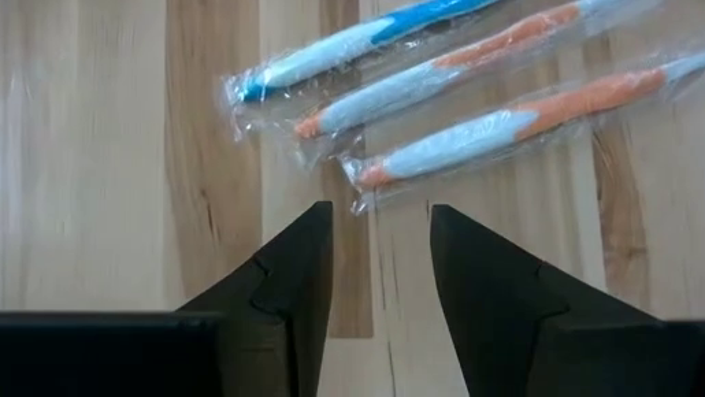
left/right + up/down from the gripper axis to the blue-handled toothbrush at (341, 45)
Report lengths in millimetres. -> Left 11 mm, up 35 mm
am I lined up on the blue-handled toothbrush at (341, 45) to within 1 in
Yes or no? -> No
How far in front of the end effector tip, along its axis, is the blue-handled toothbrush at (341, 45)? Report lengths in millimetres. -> 91 mm
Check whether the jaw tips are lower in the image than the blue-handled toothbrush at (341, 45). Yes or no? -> Yes
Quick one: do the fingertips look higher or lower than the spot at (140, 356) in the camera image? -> Higher
